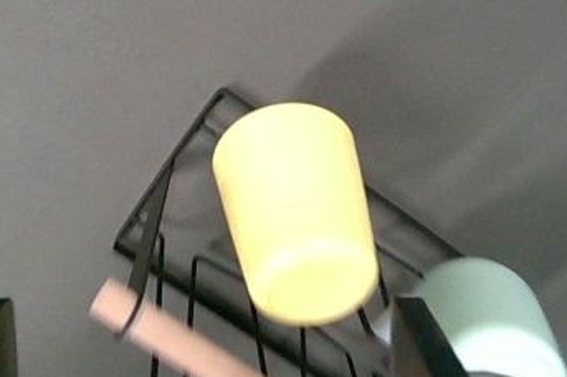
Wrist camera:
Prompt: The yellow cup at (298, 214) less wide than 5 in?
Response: Yes.

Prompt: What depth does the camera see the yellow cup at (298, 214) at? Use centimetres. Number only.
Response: 27.5

